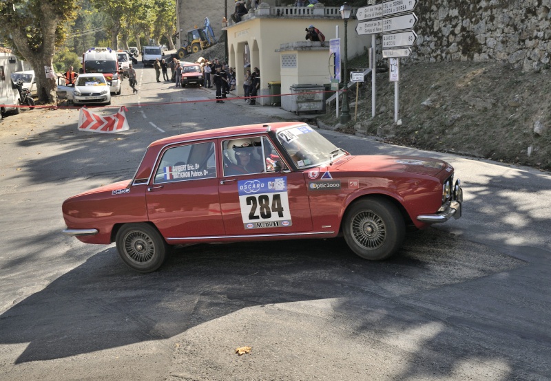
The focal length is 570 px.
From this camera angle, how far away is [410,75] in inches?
802

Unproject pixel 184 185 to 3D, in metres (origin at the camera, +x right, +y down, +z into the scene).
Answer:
(-1.13, -0.06, 7.09)

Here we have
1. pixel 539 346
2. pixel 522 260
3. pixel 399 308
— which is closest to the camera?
pixel 539 346

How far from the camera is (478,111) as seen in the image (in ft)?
50.8

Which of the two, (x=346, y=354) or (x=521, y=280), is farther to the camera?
(x=521, y=280)

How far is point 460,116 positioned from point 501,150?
2513 millimetres

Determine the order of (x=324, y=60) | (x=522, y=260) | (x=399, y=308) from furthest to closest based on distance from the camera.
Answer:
1. (x=324, y=60)
2. (x=522, y=260)
3. (x=399, y=308)

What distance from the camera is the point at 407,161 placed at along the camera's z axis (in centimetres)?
708

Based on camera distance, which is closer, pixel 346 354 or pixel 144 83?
pixel 346 354

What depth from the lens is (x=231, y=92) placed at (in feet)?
122

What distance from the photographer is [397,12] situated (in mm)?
17250

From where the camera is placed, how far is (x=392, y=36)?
17500 millimetres

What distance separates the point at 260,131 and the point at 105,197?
2204 millimetres

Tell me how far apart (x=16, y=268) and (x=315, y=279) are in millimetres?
4525

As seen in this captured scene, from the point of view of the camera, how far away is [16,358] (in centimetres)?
539

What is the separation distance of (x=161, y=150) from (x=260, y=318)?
2770mm

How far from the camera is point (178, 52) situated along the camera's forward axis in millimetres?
62438

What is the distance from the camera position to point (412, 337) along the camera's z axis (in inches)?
194

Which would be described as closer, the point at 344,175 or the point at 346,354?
the point at 346,354

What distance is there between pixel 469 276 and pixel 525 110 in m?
9.44

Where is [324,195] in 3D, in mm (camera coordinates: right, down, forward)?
(570, 60, 6598)

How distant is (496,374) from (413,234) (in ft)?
10.8

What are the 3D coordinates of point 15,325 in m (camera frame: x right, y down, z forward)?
(-2.82, 1.47, 6.18)
